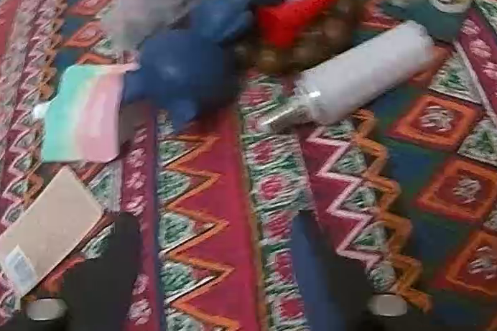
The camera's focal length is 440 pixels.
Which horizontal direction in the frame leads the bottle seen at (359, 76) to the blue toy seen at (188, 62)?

Left.

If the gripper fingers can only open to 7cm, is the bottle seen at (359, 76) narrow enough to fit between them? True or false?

True.

